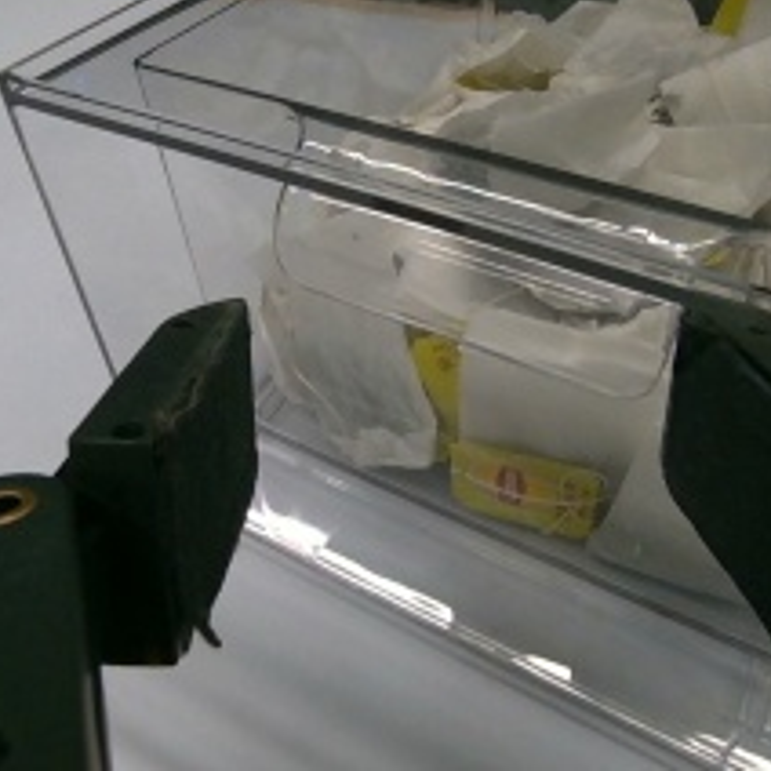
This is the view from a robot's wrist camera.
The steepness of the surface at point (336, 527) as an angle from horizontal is 0°.
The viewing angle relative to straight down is 42°.
